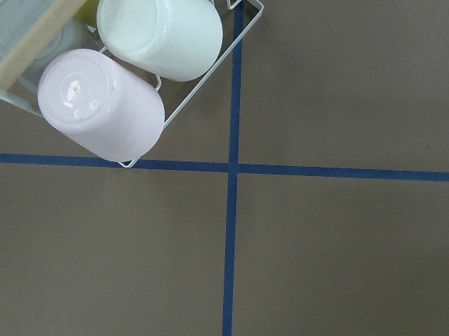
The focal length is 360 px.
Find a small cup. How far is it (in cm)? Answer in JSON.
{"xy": [92, 99], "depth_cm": 23.0}
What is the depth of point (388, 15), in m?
0.39
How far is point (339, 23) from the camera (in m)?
0.39
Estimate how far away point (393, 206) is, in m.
0.38
